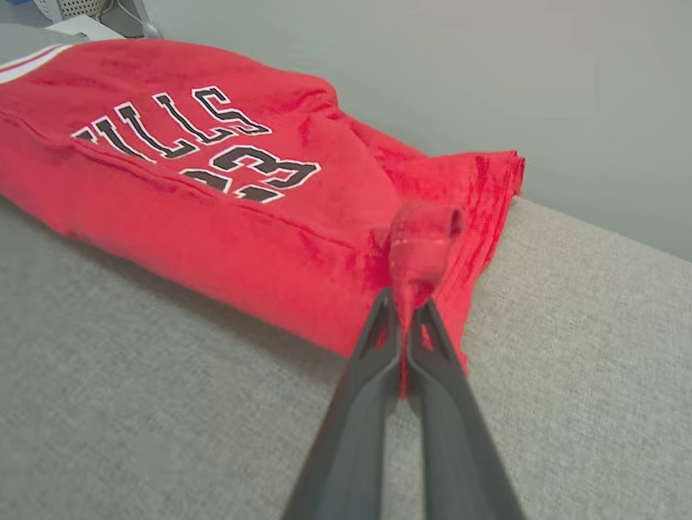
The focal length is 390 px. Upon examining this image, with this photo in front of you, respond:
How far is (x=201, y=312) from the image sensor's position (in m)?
0.223

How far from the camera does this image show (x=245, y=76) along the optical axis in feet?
1.064

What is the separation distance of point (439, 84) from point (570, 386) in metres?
0.383

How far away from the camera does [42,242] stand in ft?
0.845

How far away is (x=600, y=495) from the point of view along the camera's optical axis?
0.164 metres

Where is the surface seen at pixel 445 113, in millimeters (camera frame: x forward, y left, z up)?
(480, -124, 183)

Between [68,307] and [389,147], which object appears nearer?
[68,307]

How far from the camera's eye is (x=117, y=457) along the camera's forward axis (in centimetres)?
18.2

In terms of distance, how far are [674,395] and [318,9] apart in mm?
530

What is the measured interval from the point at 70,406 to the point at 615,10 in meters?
0.471

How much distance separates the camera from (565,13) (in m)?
0.331

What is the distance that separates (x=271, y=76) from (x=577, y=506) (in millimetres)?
350

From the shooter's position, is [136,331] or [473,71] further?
[473,71]

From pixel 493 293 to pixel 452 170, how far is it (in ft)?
0.294

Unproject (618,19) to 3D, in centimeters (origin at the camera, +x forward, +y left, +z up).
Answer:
(30.8, -23.3, 20.8)

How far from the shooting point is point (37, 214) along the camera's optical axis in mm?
253

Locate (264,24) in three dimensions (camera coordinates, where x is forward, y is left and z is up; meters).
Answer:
(0.561, 0.113, 0.330)

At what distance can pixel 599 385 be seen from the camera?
195mm

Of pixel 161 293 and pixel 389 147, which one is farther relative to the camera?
pixel 389 147

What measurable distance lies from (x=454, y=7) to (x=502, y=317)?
0.337 m

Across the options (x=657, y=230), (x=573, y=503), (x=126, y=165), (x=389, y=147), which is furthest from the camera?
(x=657, y=230)

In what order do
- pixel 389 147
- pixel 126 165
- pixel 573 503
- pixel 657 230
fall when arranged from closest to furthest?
pixel 573 503 → pixel 126 165 → pixel 389 147 → pixel 657 230

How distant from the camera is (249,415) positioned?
0.190m
